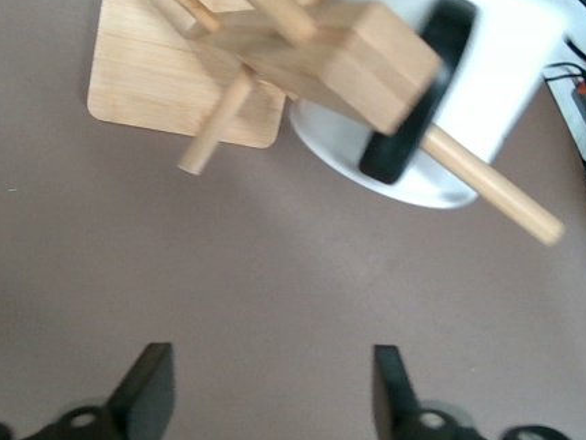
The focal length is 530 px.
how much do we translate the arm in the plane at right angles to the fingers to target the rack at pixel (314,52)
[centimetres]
Move 1.3 centimeters to the right and 10.1 centimeters up.
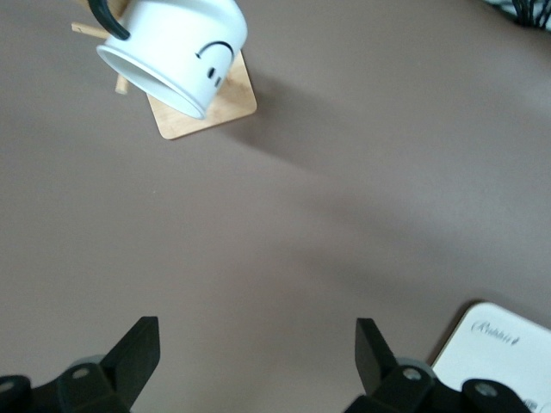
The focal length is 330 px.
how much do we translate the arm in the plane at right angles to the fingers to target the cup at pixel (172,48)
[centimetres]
Move 6.6 centimeters to the left and 17.1 centimeters up.
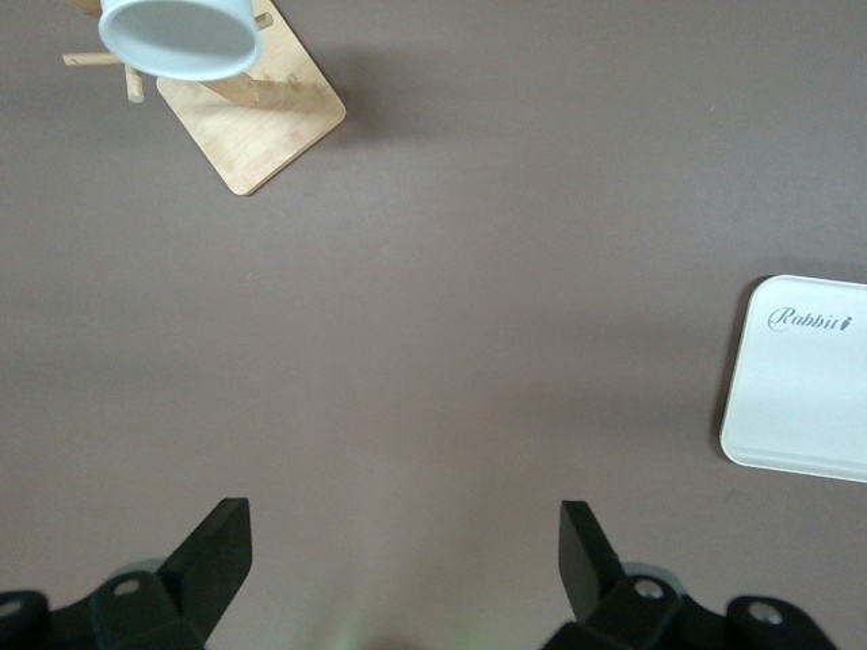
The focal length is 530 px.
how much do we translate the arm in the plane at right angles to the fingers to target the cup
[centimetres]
Move 15.5 centimeters to the left and 23.6 centimeters up.
